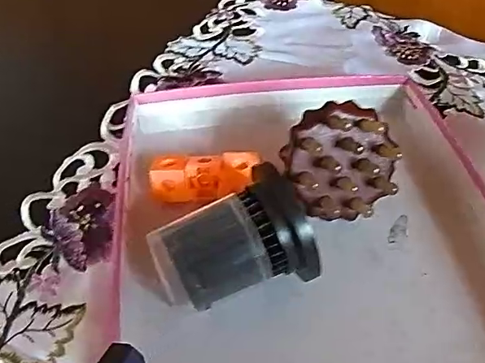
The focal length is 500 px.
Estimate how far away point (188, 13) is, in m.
0.445
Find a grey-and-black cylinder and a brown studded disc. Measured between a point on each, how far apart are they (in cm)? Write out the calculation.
Grey-and-black cylinder: at (230, 250), depth ~ 20.1 cm
Brown studded disc: at (344, 173), depth ~ 25.0 cm
Offset across the image ~ 6.0 cm
Depth offset = 25.0 - 20.1 = 4.9 cm
Straight-line distance = sqrt(offset across the image**2 + depth offset**2) = sqrt(6.0**2 + 4.9**2) = 7.7 cm
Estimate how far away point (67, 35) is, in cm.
41.1
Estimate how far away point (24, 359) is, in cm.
19.7
